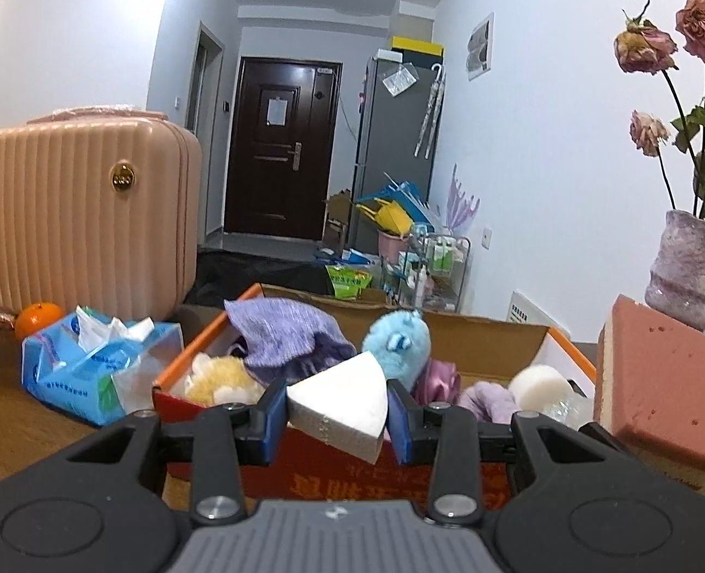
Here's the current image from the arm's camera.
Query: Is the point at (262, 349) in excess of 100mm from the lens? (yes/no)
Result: Yes
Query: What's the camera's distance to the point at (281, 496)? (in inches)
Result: 8.6in
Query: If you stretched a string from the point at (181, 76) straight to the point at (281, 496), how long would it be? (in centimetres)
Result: 320.8cm
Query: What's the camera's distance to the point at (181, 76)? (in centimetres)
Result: 261.6cm
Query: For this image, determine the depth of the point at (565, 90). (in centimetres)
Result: 111.3cm
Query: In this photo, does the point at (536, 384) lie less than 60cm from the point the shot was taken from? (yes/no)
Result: Yes
